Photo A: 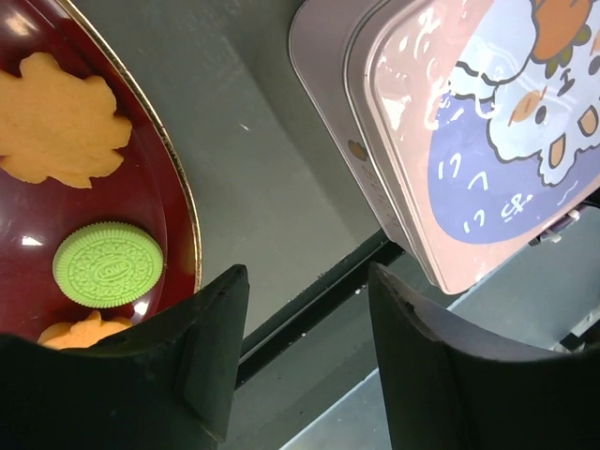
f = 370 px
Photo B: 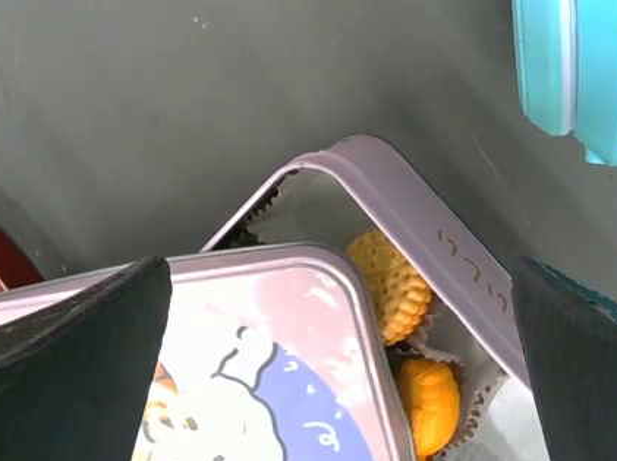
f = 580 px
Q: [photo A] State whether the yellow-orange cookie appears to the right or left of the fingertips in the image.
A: left
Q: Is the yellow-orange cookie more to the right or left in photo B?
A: right
